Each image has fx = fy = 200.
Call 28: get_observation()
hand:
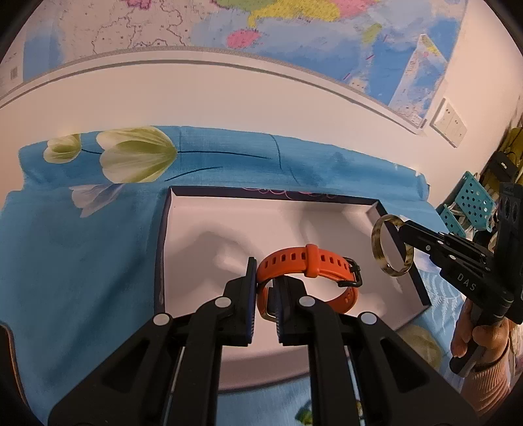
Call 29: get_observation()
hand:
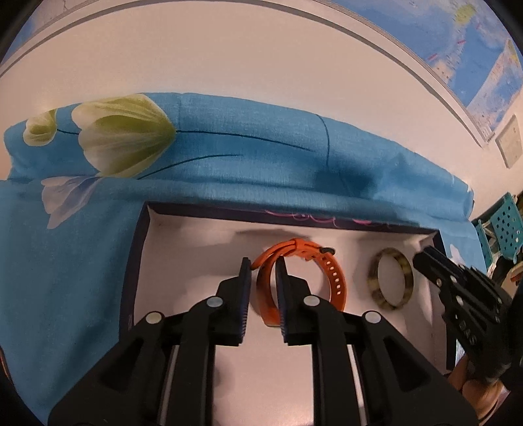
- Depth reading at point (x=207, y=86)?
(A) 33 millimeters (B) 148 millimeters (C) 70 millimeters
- (B) 148 millimeters
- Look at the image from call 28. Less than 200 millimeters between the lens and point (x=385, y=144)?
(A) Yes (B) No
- (B) No
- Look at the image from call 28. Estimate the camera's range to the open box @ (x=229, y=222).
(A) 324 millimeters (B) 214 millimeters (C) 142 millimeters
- (B) 214 millimeters
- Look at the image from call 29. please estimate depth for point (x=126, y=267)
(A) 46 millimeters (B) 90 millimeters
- (B) 90 millimeters
